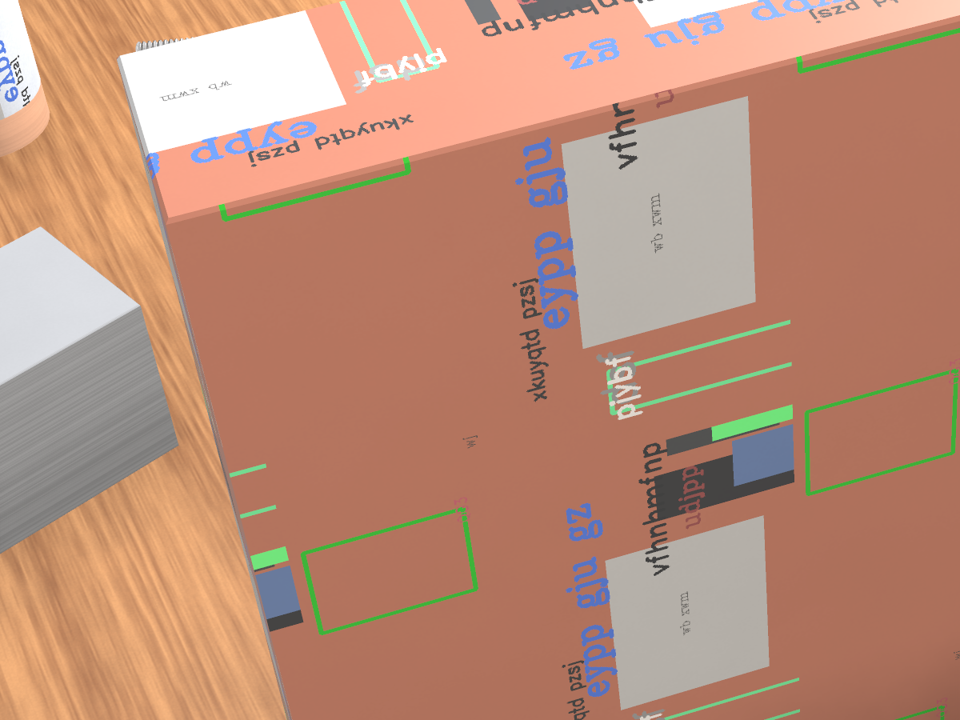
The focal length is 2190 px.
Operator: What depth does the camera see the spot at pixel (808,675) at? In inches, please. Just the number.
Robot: 21.0
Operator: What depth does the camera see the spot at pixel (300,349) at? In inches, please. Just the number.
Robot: 16.9
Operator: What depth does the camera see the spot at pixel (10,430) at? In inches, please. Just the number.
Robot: 24.8
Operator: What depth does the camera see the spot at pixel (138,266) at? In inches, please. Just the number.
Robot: 29.5
